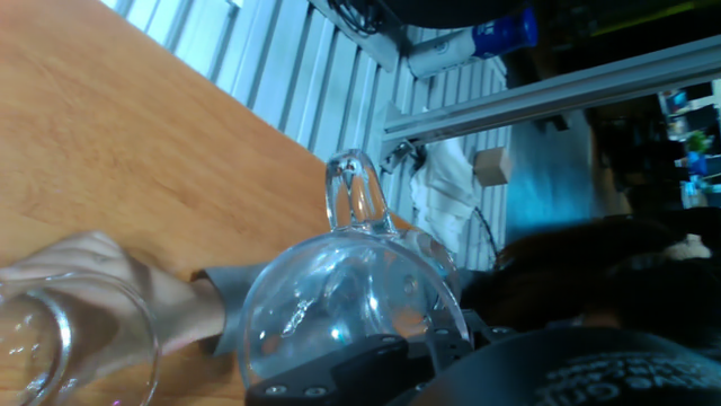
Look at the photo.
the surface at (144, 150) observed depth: 393 millimetres
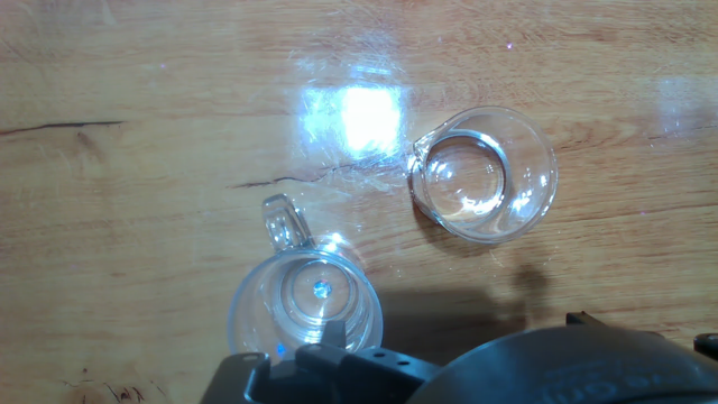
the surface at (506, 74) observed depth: 422 millimetres
